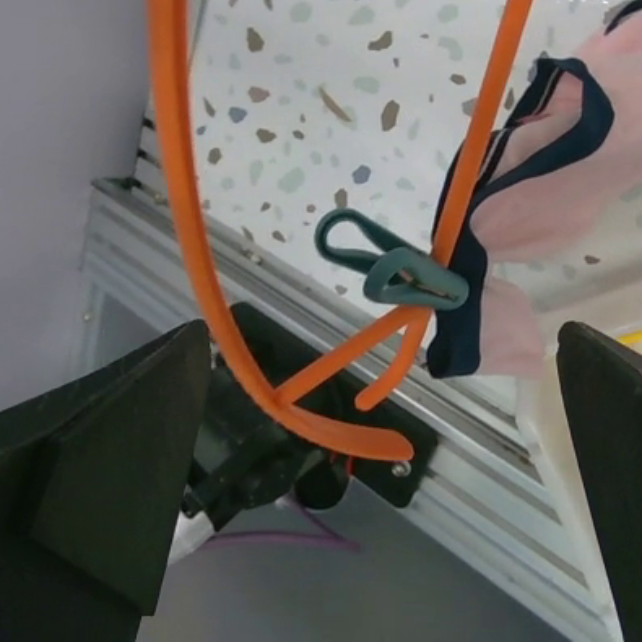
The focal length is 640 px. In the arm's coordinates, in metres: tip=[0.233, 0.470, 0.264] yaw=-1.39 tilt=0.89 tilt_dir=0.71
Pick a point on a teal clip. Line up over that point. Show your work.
Teal clip: at (392, 268)
Where the gripper would land: (622, 238)
Gap right in the picture ≈ -0.017 m
Gap up in the picture ≈ 0.010 m (measured in the arm's xy plane; from this camera angle, the point appears below the landing spot)
Picture right, in the arm's axes = (cos(yaw), sin(yaw)) = (cos(-1.39), sin(-1.39)) = (0.180, -0.984)
Picture up, in the arm's axes = (-sin(yaw), cos(yaw)) = (0.984, 0.180)
Move = gap right × picture right + gap up × picture up = -0.017 × (0.180, -0.984) + 0.010 × (0.984, 0.180) = (0.007, 0.019) m
Goal = tip + move = (0.233, 0.470) + (0.007, 0.019) = (0.240, 0.489) m
Distance to move = √(0.007² + 0.019²) = 0.02025 m
Lined up to begin with (within 0.02 m)? 0.02025 ≥ 0.02, so no
